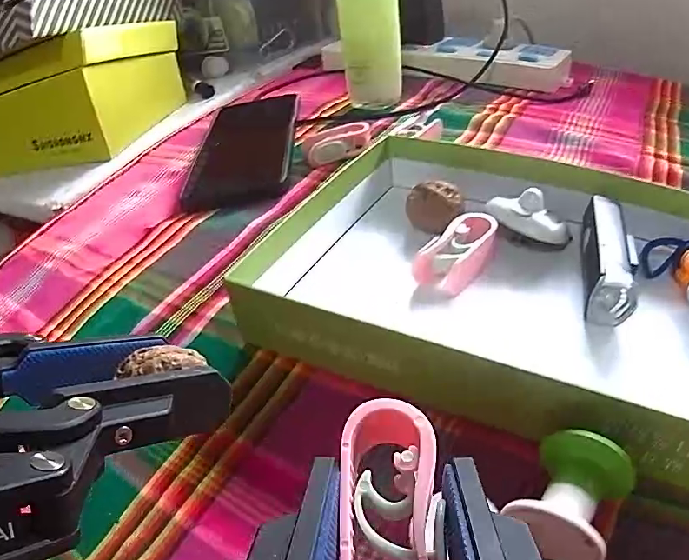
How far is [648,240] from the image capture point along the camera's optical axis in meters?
0.25

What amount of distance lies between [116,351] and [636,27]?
0.63 metres

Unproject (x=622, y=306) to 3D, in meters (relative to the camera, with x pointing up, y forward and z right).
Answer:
(-0.009, 0.201, 0.115)

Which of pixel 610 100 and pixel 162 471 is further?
pixel 610 100

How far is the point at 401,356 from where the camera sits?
182 millimetres

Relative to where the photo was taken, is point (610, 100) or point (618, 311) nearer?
point (618, 311)

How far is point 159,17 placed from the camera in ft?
1.66

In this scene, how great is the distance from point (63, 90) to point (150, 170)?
0.437 feet

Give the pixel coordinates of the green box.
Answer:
[476, 368]

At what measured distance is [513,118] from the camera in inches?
14.99

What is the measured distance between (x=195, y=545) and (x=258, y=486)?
1.24 inches

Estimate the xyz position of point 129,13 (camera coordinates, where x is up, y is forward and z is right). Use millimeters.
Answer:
(271, 460, -218)

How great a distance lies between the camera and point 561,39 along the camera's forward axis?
56.9 centimetres

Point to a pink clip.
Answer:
(387, 487)

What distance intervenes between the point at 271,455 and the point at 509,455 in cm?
8.7

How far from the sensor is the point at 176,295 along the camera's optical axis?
27.7 cm

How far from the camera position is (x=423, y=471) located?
106 mm

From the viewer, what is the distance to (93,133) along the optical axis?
1.474 feet

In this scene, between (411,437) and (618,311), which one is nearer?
(411,437)
